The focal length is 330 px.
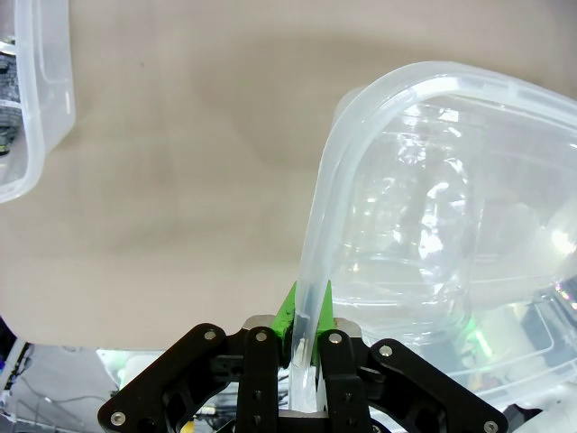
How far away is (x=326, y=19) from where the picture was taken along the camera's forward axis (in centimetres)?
22.9

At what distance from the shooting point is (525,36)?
0.240m

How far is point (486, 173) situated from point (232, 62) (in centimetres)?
24.3

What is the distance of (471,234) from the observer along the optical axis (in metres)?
0.289

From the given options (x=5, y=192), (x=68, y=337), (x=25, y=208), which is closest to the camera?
(x=5, y=192)

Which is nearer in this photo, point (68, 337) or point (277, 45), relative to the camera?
point (277, 45)

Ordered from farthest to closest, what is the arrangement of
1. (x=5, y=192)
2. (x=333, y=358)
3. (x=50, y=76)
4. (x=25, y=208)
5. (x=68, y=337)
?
(x=68, y=337), (x=25, y=208), (x=50, y=76), (x=5, y=192), (x=333, y=358)

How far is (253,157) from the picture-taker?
28.1cm

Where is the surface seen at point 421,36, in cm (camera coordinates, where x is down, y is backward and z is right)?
(-16.3, -24.0, 11.8)

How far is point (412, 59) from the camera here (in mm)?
251

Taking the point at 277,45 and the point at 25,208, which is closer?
the point at 277,45

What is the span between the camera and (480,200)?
0.273 meters

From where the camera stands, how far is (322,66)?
0.816ft

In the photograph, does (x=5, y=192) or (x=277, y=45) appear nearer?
(x=5, y=192)

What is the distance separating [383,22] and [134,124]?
0.230 m

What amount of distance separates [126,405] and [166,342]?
0.348 meters

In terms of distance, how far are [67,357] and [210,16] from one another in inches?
84.07

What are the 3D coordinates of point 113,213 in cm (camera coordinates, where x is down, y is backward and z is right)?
(-0.8, -28.9, -17.1)

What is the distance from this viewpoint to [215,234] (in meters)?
0.315

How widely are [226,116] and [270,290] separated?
194 millimetres

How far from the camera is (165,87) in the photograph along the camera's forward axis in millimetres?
241

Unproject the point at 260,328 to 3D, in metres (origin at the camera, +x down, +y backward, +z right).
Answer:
(0.038, -0.111, -0.010)

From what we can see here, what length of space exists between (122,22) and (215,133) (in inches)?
5.08
